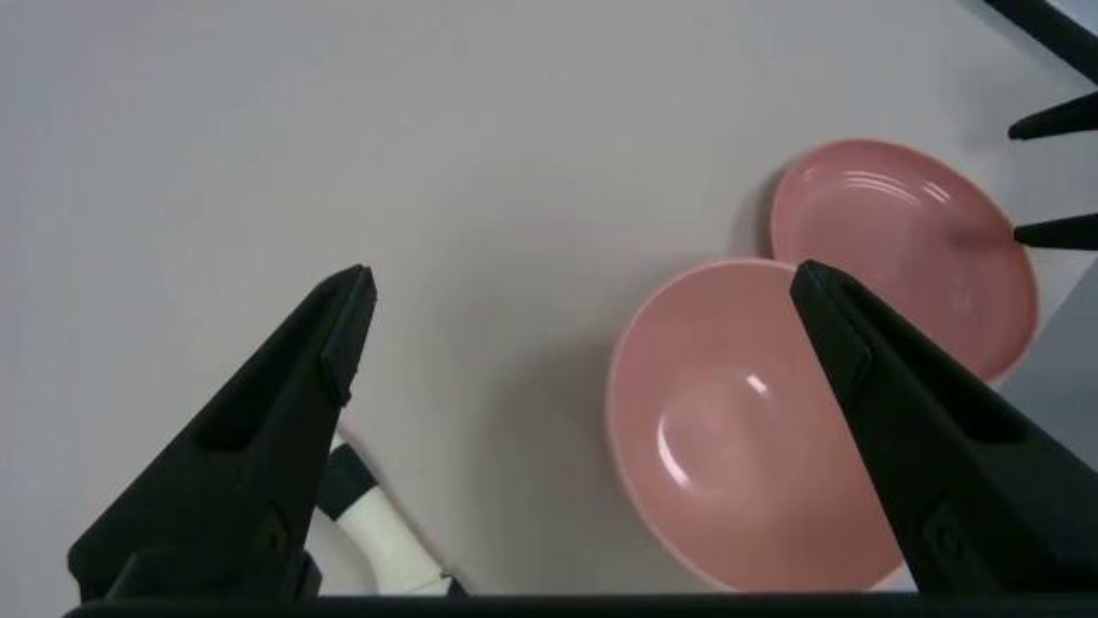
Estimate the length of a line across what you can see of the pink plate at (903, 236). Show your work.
Real size ≈ 17.9 cm
Edge pixels: (789, 169), (1037, 314)
Size in pixels = √((1037 − 789)² + (314 − 169)²) = 287 px
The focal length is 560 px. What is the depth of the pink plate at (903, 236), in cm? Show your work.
Distance = focal length × real size / size in pixels = 560 × 17.9 / 287 = 34.9 cm
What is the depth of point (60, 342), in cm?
29.7
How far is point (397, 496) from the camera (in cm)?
28.6
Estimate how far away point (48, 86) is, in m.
0.354
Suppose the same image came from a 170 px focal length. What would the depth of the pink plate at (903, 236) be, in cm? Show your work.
Distance = focal length × real size / size in pixels = 170 × 17.9 / 287 = 10.6 cm
